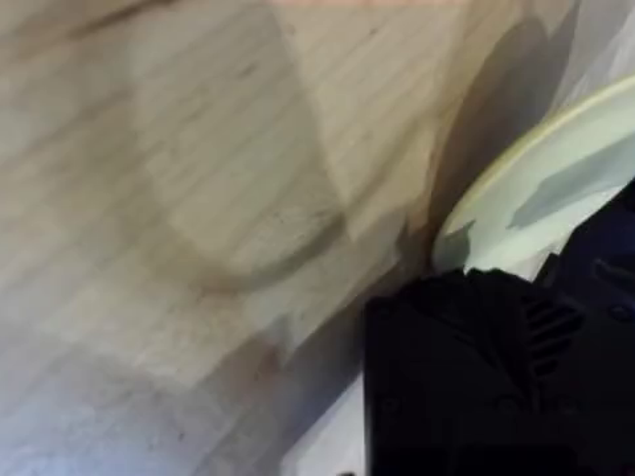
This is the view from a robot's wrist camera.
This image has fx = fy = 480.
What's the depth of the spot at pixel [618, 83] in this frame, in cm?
about 14.3 cm
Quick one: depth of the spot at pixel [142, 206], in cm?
about 7.3 cm
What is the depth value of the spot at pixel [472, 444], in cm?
about 10.4 cm
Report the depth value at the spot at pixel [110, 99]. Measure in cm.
about 6.3 cm
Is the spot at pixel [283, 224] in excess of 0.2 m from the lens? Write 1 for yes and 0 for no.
0
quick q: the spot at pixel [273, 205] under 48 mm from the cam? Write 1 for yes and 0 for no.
0
